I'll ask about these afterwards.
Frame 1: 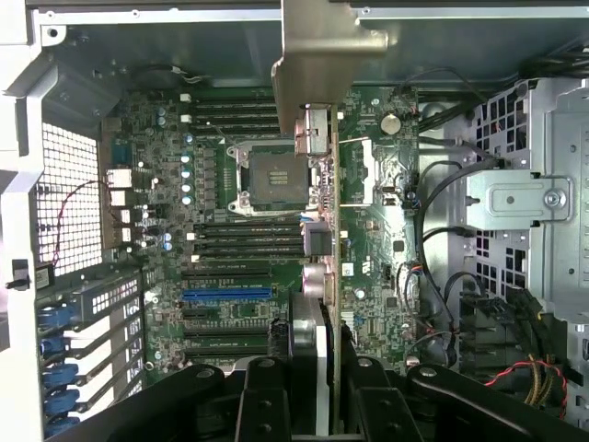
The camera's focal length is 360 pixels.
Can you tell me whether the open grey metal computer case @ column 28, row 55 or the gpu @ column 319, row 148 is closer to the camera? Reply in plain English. That would be the gpu.
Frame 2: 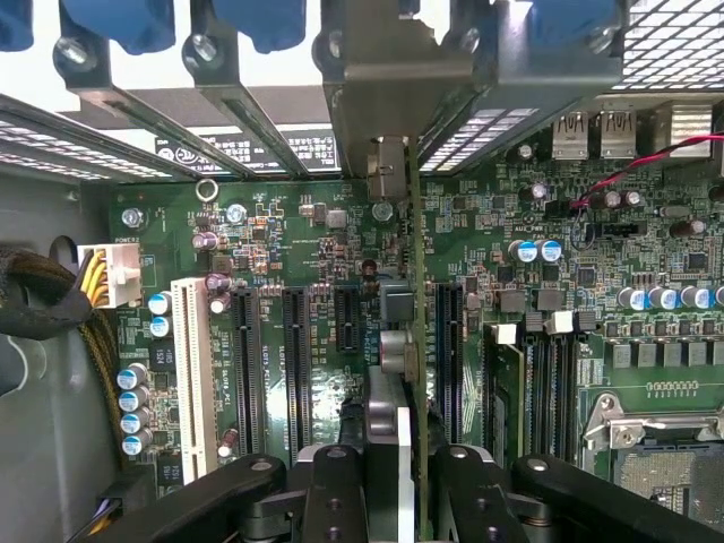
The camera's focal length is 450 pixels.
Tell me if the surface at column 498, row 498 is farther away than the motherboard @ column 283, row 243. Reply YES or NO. NO
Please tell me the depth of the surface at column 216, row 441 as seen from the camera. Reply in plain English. About 18.2cm from the camera.
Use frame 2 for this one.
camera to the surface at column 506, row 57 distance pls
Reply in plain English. I'd say 6.9cm.
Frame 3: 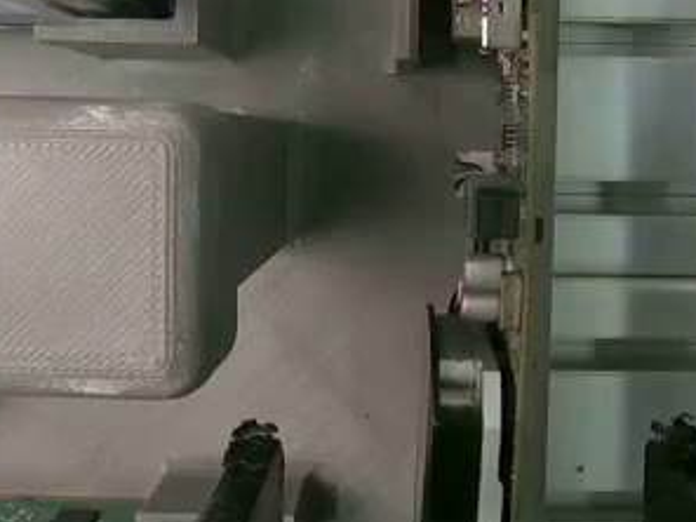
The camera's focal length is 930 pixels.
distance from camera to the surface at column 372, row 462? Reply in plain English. Maybe 23.6cm.
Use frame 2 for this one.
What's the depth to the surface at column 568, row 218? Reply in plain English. I'd say 17.9cm.
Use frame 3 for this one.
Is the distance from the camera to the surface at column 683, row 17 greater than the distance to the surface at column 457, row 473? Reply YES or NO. YES
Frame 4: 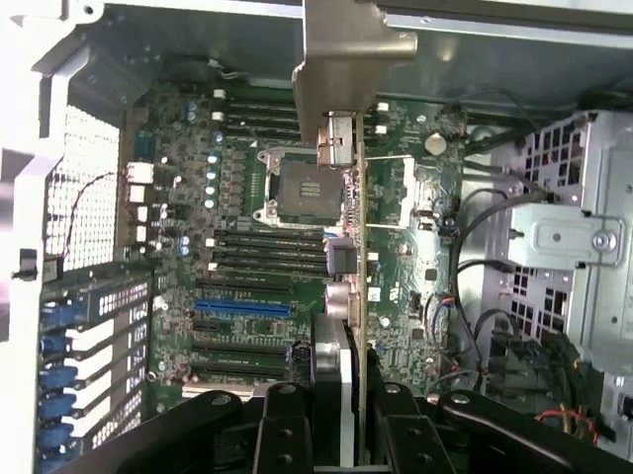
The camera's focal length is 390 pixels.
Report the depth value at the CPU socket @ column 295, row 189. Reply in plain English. 36.4cm.
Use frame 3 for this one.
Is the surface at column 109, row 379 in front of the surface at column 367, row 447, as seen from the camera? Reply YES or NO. YES
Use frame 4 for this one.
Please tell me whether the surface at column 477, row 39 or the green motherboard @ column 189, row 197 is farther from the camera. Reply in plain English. That would be the green motherboard @ column 189, row 197.
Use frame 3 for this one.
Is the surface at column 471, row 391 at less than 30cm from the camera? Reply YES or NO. YES
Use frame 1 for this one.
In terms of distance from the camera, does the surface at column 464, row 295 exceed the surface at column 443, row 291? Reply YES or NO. NO
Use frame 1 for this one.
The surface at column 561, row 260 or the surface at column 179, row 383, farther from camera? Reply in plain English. It's the surface at column 561, row 260.
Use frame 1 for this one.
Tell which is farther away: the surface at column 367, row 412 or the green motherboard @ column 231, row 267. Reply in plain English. The green motherboard @ column 231, row 267, it's more distant.
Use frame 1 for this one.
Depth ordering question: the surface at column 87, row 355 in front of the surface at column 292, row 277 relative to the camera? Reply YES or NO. YES
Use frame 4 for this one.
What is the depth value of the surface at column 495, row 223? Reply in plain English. Looks like 37.7cm.
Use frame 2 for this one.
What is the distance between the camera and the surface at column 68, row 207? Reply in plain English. Estimated at 16.4cm.
